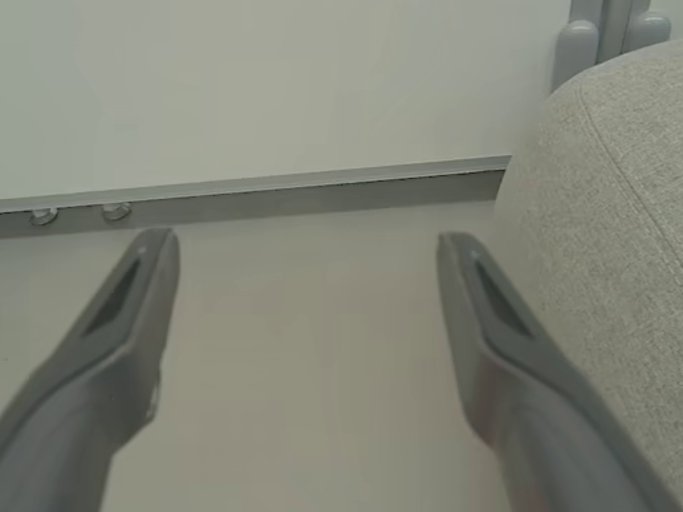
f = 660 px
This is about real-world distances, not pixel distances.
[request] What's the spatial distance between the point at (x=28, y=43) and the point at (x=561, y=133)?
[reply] 51.6 cm.
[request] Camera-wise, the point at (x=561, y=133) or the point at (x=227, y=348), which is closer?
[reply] The point at (x=561, y=133).
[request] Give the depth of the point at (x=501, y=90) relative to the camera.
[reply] 67.9 cm.
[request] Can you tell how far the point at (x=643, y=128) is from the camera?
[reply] 33.8 cm.
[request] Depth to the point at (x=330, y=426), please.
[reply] 59.0 cm.
